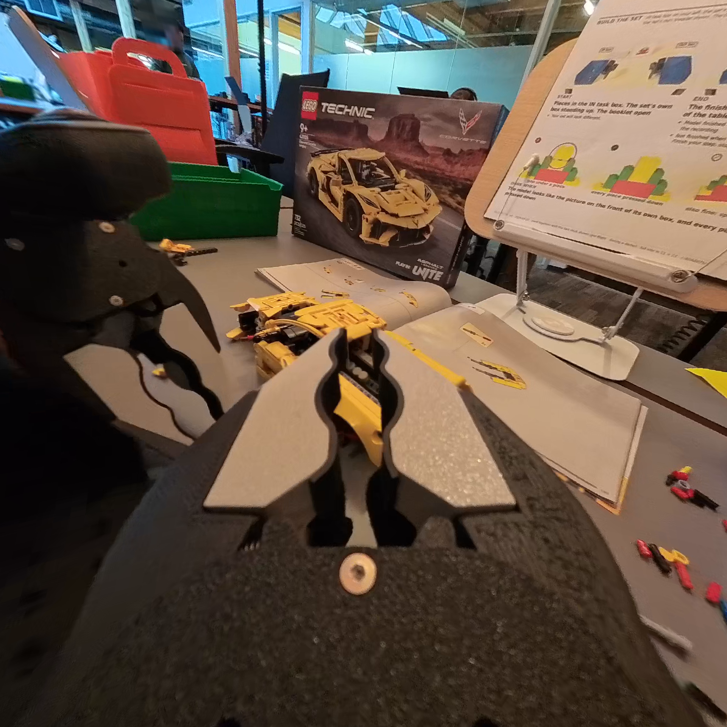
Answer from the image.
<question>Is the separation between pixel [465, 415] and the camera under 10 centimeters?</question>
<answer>Yep</answer>
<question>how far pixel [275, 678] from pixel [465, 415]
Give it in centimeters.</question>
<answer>Approx. 6.7 centimeters</answer>
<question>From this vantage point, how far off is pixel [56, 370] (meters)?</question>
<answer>Approx. 0.148 meters</answer>
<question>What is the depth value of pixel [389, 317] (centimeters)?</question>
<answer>Approx. 38.7 centimeters</answer>
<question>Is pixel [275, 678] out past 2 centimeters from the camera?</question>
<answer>Yep</answer>
